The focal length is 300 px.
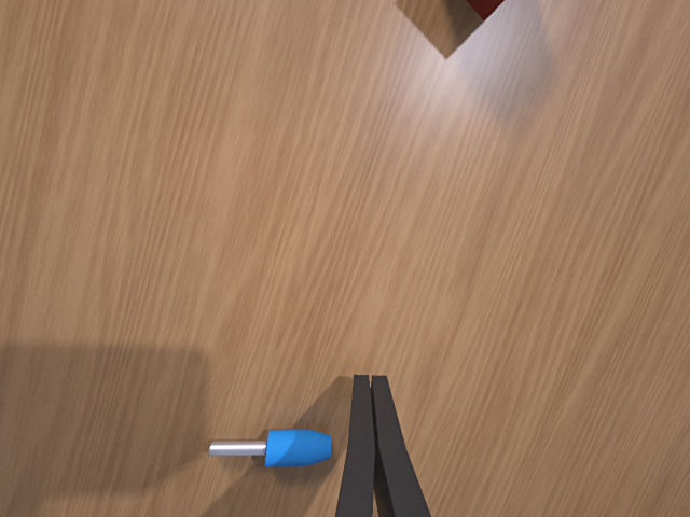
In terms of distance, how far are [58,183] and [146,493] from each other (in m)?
0.102

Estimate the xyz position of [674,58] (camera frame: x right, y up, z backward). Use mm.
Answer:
(115, 70, -104)

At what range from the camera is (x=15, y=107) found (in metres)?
0.079

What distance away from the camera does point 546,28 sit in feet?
0.314

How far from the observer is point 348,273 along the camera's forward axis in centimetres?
9.9

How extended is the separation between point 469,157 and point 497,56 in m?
0.032

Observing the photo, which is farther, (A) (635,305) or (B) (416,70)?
(A) (635,305)

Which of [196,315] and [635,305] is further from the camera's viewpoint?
[635,305]

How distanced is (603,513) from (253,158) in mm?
205

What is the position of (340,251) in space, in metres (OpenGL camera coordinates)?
(-0.002, 0.002, -0.097)

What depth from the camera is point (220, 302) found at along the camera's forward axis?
0.308 feet

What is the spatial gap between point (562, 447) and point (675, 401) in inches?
2.17

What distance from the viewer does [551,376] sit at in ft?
0.382

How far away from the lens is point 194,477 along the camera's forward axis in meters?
0.102

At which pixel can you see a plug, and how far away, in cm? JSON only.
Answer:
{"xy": [280, 448], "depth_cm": 9.4}

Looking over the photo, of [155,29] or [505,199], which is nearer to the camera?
[155,29]

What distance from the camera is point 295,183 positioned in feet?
0.302

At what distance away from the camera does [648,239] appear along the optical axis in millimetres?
113
